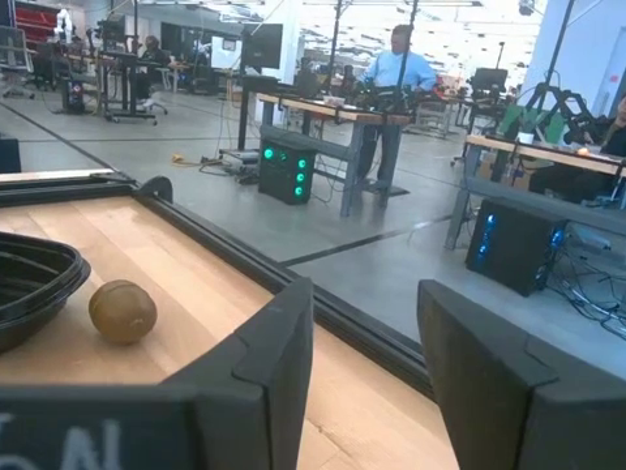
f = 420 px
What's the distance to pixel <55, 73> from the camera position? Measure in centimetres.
Roughly 488.5 centimetres.
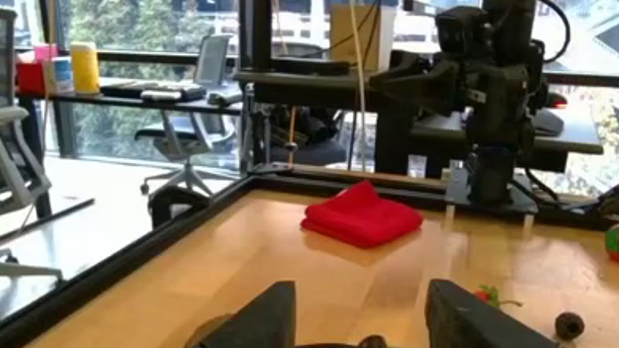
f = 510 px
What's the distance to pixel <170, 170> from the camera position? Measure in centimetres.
Roughly 350.1 centimetres.
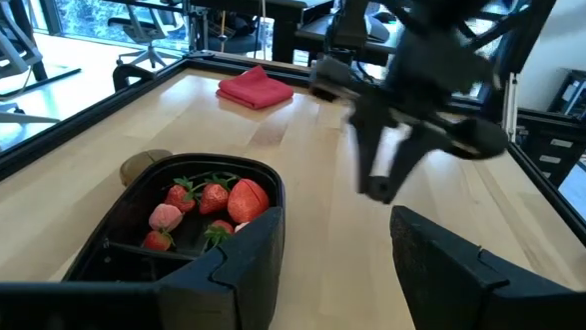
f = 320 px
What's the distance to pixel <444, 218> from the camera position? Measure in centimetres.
Roughly 41.5 centimetres.
